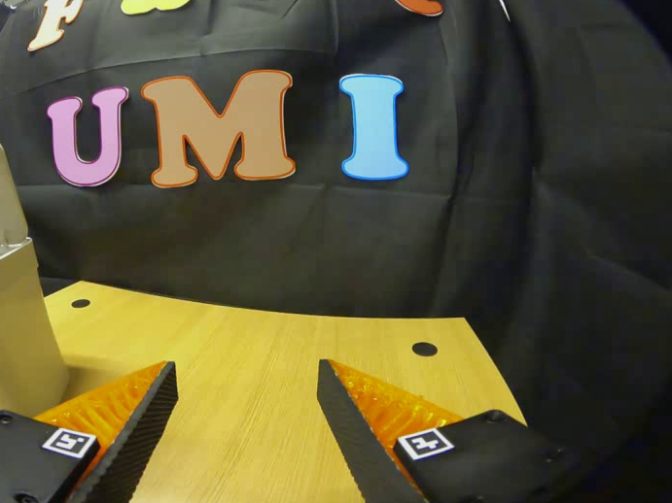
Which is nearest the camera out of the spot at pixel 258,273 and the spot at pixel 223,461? the spot at pixel 223,461
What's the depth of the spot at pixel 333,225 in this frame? 69.8cm
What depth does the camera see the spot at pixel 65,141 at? 58.3cm
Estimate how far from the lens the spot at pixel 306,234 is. 69.8cm
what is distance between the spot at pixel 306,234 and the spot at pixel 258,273 15.1cm
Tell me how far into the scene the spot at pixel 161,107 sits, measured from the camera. 59.1cm
